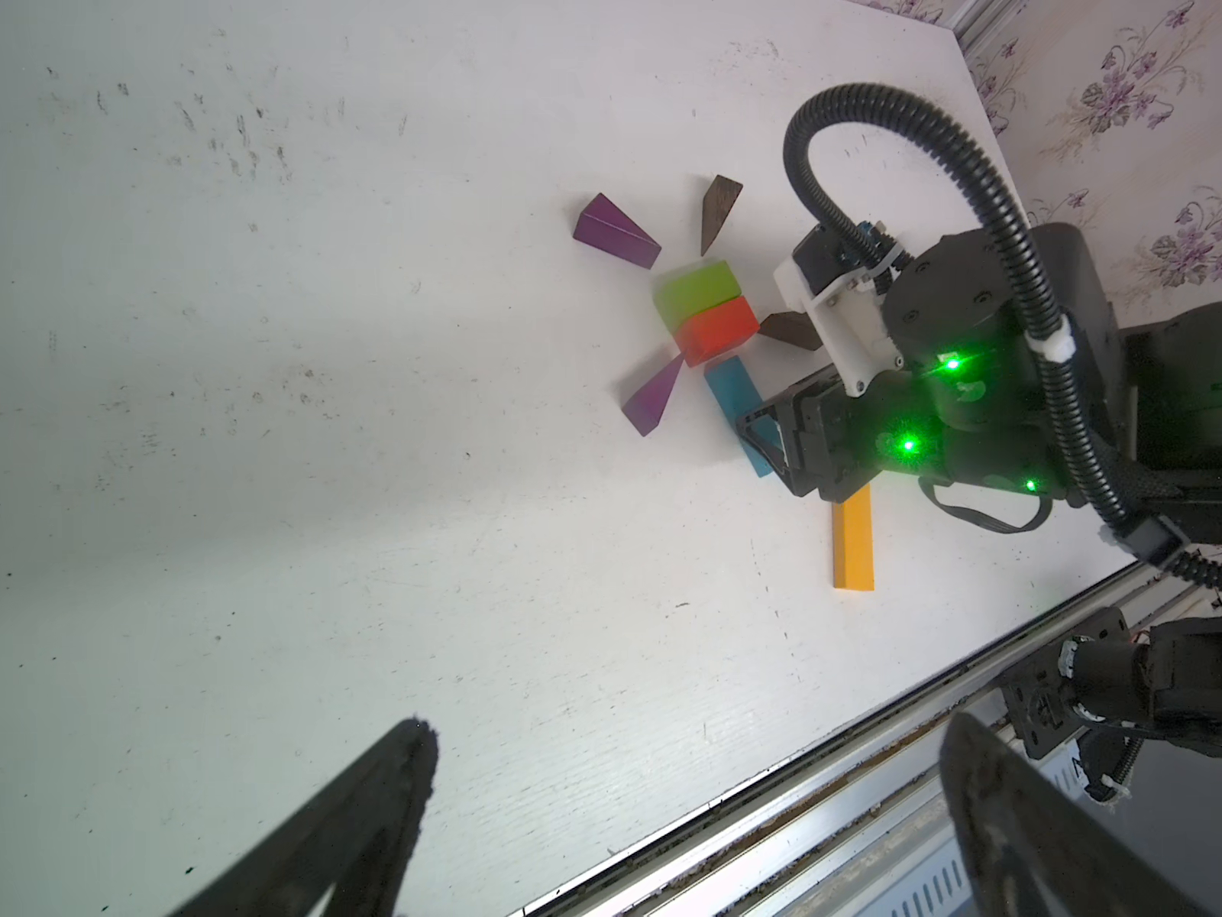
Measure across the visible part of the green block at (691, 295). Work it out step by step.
Actual span ≈ 6.6 cm
Opposite edges: (660, 314), (731, 272)
Span in the image = sqrt((731 - 660)^2 + (314 - 272)^2) = 82 px
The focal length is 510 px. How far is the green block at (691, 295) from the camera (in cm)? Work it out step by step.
Distance from the camera = focal length * actual span / span in the image = 510 * 6.6 / 82 = 41.0 cm
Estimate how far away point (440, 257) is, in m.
0.351
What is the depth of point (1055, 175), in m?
0.719
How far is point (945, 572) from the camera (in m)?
0.467
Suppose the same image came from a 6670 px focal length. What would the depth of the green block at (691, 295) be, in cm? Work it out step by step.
Distance from the camera = focal length * actual span / span in the image = 6670 * 6.6 / 82 = 536.9 cm
